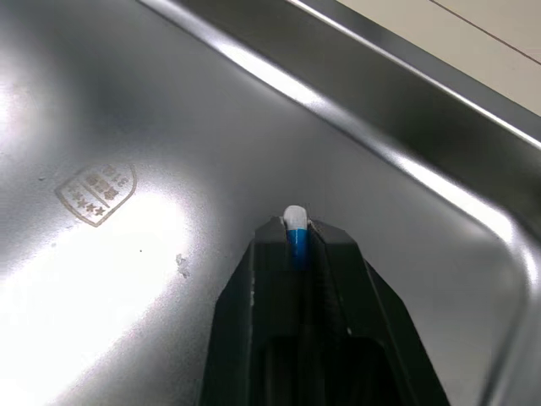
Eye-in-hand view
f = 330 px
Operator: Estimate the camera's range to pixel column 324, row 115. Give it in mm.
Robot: 130 mm
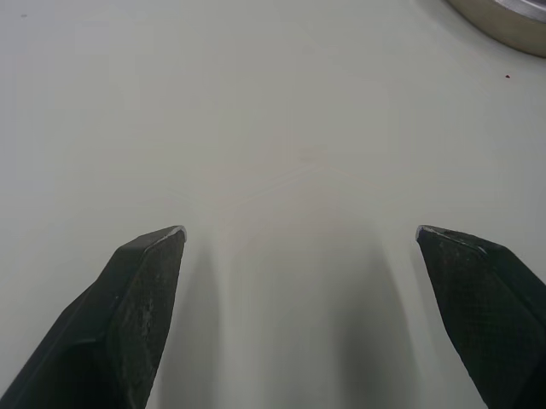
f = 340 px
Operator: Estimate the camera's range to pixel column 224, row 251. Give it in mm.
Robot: 120 mm
